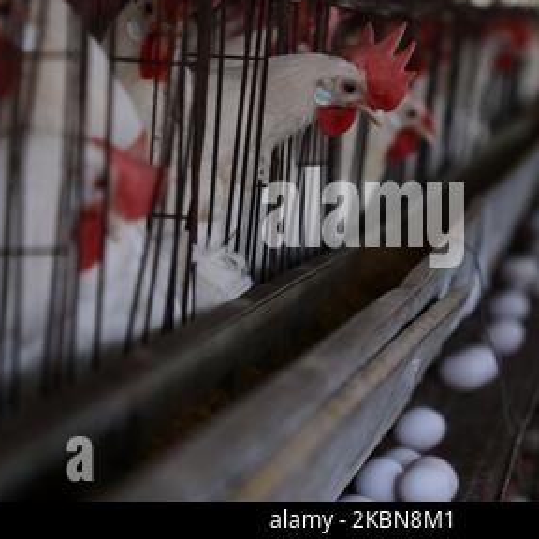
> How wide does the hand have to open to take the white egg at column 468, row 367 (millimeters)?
About 39mm.
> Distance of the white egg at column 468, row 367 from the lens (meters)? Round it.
Depth: 1.64m.
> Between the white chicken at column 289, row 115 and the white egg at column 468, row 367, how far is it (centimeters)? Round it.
Estimated: 36cm.
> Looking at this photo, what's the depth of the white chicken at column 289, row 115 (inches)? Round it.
Depth: 55in.
